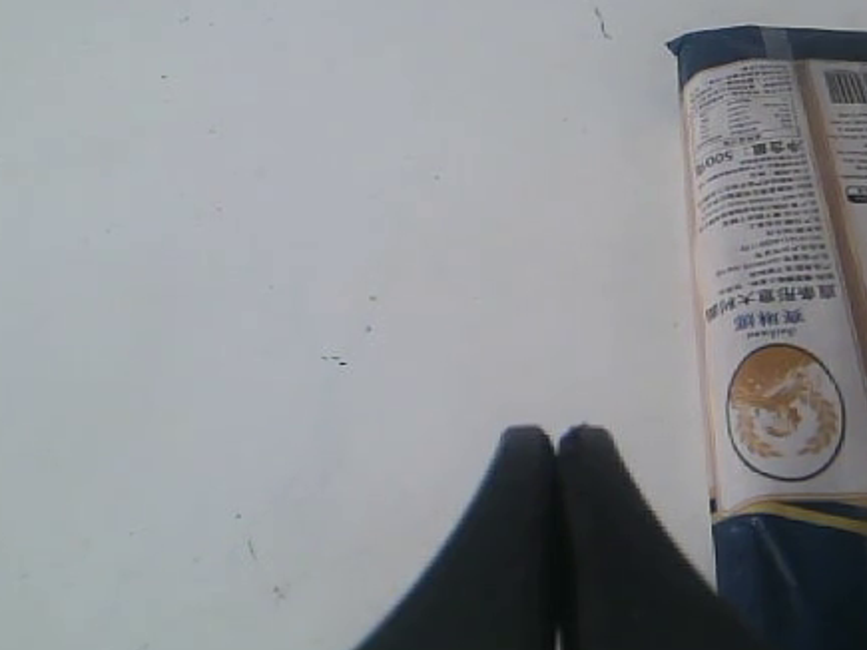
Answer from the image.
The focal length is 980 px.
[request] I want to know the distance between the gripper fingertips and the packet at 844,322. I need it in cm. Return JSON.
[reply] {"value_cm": 18.5}
